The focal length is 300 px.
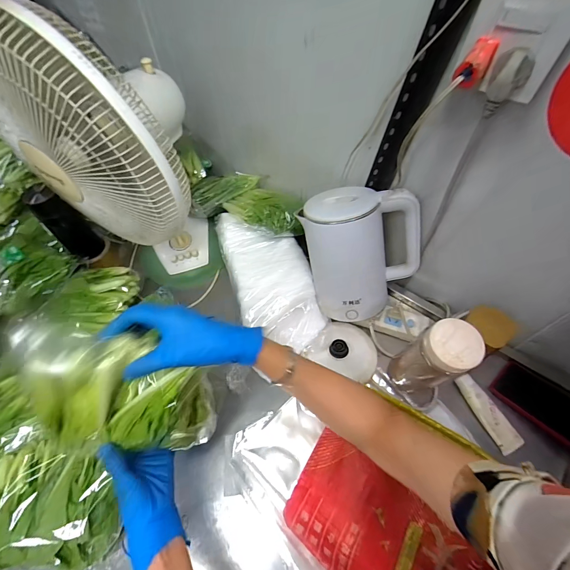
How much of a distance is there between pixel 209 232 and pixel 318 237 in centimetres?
32.1

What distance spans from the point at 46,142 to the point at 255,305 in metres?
0.395

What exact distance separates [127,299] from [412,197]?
58.8cm

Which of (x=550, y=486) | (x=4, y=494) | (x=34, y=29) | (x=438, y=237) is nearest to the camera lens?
(x=550, y=486)

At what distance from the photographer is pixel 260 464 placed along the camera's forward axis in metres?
0.493

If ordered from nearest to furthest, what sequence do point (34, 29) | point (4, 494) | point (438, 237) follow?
point (34, 29), point (4, 494), point (438, 237)

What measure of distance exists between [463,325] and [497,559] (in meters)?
0.254

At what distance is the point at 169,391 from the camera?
33.3 cm

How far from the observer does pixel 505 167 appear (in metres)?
0.478

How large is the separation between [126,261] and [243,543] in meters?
0.661

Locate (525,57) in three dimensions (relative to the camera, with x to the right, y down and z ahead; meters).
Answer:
(0.230, -0.218, 0.290)

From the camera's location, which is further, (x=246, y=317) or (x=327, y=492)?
(x=246, y=317)

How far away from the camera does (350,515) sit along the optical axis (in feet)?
1.479

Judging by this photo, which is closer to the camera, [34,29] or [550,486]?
[550,486]

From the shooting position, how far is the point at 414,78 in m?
0.394

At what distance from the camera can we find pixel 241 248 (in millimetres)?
686

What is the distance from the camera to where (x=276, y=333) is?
1.947ft

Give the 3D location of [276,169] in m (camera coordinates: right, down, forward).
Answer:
(-0.022, -0.280, 0.738)

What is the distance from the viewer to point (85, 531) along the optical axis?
16.67 inches

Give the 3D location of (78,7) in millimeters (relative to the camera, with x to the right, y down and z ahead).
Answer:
(-595, -797, 874)

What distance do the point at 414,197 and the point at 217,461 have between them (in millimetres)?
557

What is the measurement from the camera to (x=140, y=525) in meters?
0.344
